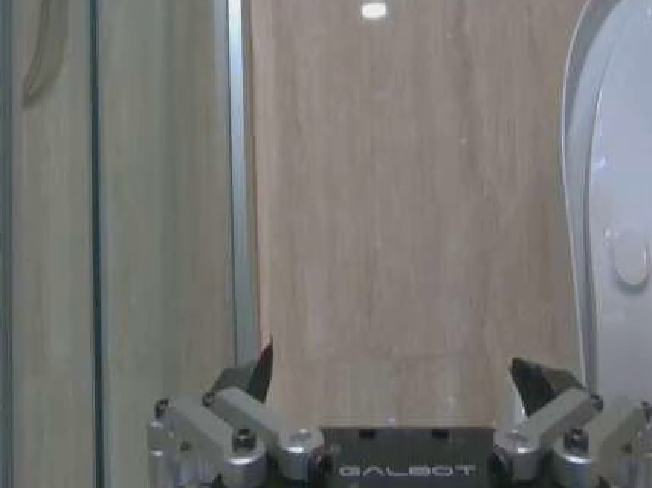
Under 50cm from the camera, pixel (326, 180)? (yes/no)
no
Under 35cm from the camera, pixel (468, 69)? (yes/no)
no
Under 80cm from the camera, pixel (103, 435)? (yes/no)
yes
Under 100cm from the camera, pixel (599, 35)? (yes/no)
yes
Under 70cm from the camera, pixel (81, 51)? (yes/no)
yes
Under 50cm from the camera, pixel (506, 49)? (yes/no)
no
